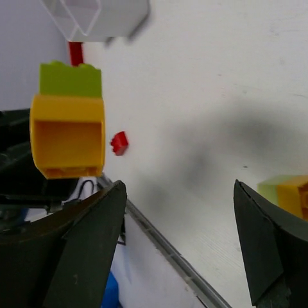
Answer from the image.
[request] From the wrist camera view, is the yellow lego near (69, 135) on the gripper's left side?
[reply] Yes.
